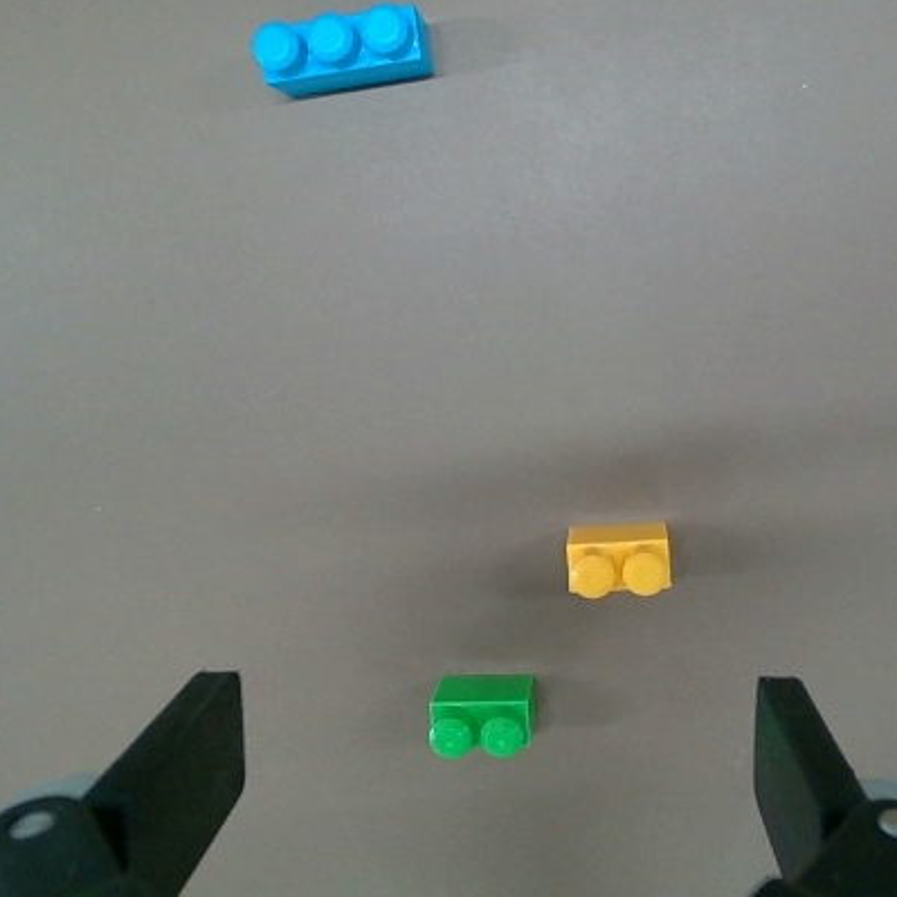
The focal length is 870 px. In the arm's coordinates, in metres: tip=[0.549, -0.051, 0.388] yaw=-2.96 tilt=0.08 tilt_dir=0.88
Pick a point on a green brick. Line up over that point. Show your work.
Green brick: pixel (482, 718)
Where the gripper would land: (581, 377)
Error right in the picture ~ -0.062 m
Error up in the picture ~ -0.206 m
Picture right, in the arm's axes = (cos(yaw), sin(yaw)) = (cos(-2.96), sin(-2.96)) = (-0.984, -0.181)
Picture up, in the arm's axes = (-sin(yaw), cos(yaw)) = (0.181, -0.984)
Move = error right * picture right + error up * picture up = -0.062 * (-0.984, -0.181) + (-0.206) * (0.181, -0.984) = (0.024, 0.214) m
Goal = tip + move = (0.549, -0.051) + (0.024, 0.214) = (0.573, 0.163) m
Distance to move = sqrt(0.024**2 + 0.214**2) = 0.215 m
Lined up already (within 0.02 m)? 0.215 >= 0.02, so no
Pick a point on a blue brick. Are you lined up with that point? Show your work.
Blue brick: pixel (342, 50)
Where the gripper would land: (581, 377)
Error right in the picture ~ -0.129 m
Error up in the picture ~ 0.194 m
Picture right, in the arm's axes = (cos(yaw), sin(yaw)) = (cos(-2.96), sin(-2.96)) = (-0.984, -0.181)
Picture up, in the arm's axes = (-sin(yaw), cos(yaw)) = (0.181, -0.984)
Move = error right * picture right + error up * picture up = -0.129 * (-0.984, -0.181) + 0.194 * (0.181, -0.984) = (0.162, -0.168) m
Goal = tip + move = (0.549, -0.051) + (0.162, -0.168) = (0.711, -0.219) m
Distance to move = sqrt(0.162**2 + (-0.168)**2) = 0.233 m
Lined up (within 0.02 m)? 0.233 >= 0.02, so no
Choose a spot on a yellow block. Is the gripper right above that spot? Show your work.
Yellow block: pixel (619, 560)
Where the gripper would land: (581, 377)
Error right in the picture ~ 0.023 m
Error up in the picture ~ -0.109 m
Picture right, in the arm's axes = (cos(yaw), sin(yaw)) = (cos(-2.96), sin(-2.96)) = (-0.984, -0.181)
Picture up, in the arm's axes = (-sin(yaw), cos(yaw)) = (0.181, -0.984)
Move = error right * picture right + error up * picture up = 0.023 * (-0.984, -0.181) + (-0.109) * (0.181, -0.984) = (-0.042, 0.103) m
Goal = tip + move = (0.549, -0.051) + (-0.042, 0.103) = (0.507, 0.052) m
Distance to move = sqrt((-0.042)**2 + 0.103**2) = 0.111 m
Lined up (within 0.02 m)? 0.111 >= 0.02, so no
